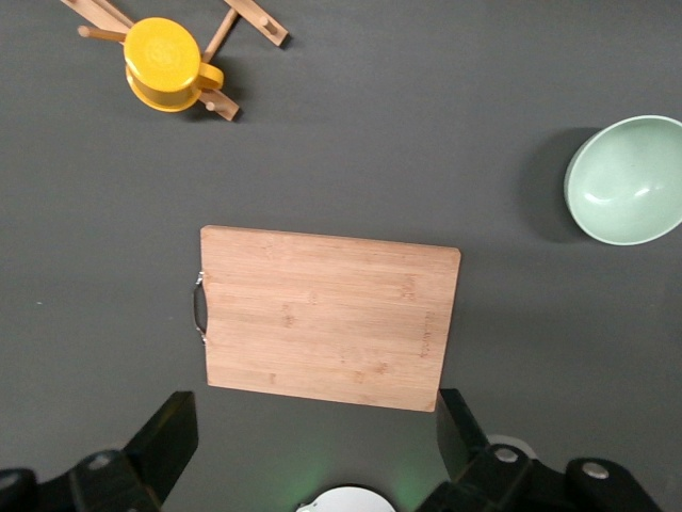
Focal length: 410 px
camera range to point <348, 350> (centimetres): 56.1
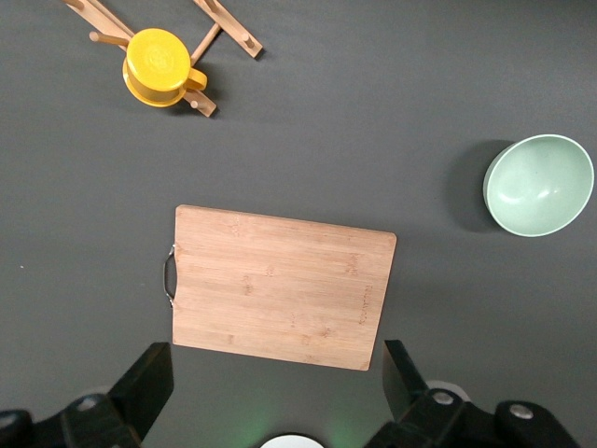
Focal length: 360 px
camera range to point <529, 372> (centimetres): 60.0
